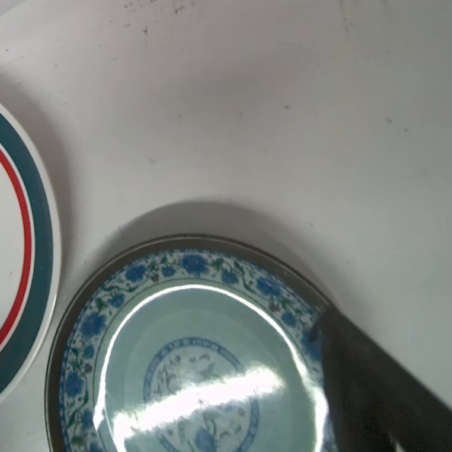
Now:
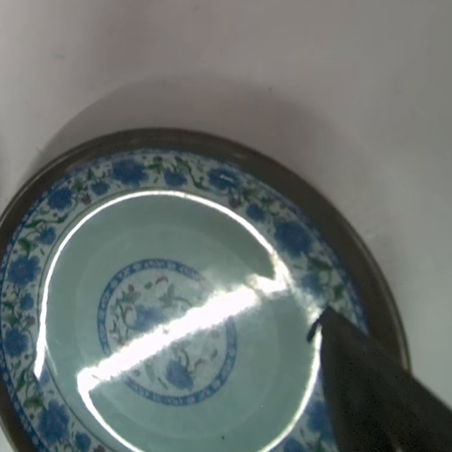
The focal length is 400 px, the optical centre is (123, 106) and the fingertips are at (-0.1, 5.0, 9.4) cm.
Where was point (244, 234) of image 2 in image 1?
[276, 334]
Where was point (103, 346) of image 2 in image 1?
[145, 403]
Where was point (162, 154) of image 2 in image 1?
[225, 257]
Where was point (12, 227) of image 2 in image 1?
[95, 287]
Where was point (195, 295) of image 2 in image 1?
[230, 375]
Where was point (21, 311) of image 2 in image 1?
[82, 358]
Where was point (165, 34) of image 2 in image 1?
[237, 164]
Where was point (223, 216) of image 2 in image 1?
[260, 317]
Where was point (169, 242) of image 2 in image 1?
[216, 327]
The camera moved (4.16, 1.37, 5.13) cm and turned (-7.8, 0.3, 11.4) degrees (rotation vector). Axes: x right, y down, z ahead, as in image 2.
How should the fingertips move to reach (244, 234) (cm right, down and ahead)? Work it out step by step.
Same point in image 1: (276, 334)
Lens distortion: small
Without the rotation = (276, 334) rotated by (7.8, -0.3, -11.4) degrees = (299, 235)
Disparity in x = 299 - 244 = 55 px
Pixels from centre = 299 - 123 = 176 px
Depth = (focal length · move right - pixels from centre · move ahead) / disparity = (400 · 4.16 - 176 · 5.13) / 55 = (1664 - 902.88) / 55 = 761.12 / 55 = 13.8 cm
Right of the camera ≈ 4.2 cm
Down from the camera ≈ 4.1 cm
Offset = (right, down, depth) - fingertips = (4.2, 4.1, 13.8) - (-0.1, 5.0, 9.4) = (4.3, -0.9, 4.4) cm
Would the fingertips close on that exact spot? no
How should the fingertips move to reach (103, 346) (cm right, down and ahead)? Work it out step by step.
Same point in image 1: (145, 403)
Lens distortion: small
Without the rotation = (145, 403) rotated by (7.8, -0.3, -11.4) degrees = (189, 317)
Disparity in x = 189 - 103 = 86 px
Pixels from centre = 189 - 123 = 66 px
Depth = (focal length · move right - pixels from centre · move ahead) / disparity = (400 · 4.16 - 66 · 5.13) / 86 = (1664 - 338.58) / 86 = 1325.42 / 86 = 15.4 cm
Right of the camera ≈ -0.8 cm
Down from the camera ≈ 8.7 cm
Offset = (right, down, depth) - fingertips = (-0.8, 8.7, 15.4) - (-0.1, 5.0, 9.4) = (-0.7, 3.7, 6.0) cm
Would the fingertips close on that exact spot? no
